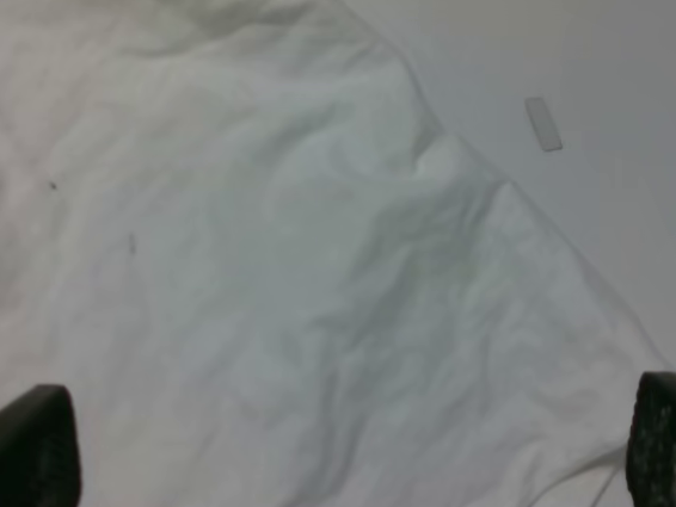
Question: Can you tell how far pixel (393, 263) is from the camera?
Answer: About 34.2 centimetres from the camera.

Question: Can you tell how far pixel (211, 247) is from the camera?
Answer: About 33.3 centimetres from the camera.

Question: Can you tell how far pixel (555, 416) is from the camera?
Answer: About 34.7 centimetres from the camera.

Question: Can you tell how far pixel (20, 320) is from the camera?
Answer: About 32.3 centimetres from the camera.

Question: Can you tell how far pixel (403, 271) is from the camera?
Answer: About 34.3 centimetres from the camera.

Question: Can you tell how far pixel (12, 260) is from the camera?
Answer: About 32.6 centimetres from the camera.

